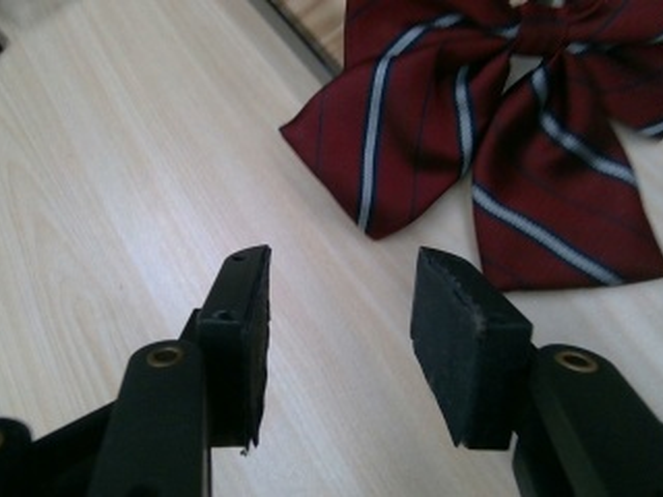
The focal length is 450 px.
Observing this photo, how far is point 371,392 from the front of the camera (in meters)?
0.18

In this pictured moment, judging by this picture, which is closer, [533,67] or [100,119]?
[533,67]

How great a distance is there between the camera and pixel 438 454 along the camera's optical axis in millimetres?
172

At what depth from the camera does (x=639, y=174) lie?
0.594 ft

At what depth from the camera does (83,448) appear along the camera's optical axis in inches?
2.31

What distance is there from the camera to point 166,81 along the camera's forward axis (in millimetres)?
229

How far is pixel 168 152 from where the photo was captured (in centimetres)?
22.0

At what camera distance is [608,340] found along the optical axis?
0.17 meters

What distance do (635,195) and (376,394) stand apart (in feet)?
0.40

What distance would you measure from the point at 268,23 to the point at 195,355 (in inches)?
7.95

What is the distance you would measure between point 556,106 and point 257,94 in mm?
129

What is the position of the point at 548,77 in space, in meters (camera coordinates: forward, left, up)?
(0.163, -0.075, 0.060)

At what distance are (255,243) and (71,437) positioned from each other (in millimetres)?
147

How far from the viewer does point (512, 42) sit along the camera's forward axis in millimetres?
156

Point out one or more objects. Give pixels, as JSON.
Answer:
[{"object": "striped tie", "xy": [523, 145]}]

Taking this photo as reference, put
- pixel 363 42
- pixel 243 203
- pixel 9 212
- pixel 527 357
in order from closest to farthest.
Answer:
pixel 527 357 → pixel 363 42 → pixel 243 203 → pixel 9 212

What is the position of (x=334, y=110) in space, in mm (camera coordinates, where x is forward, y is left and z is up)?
(170, -1, 52)
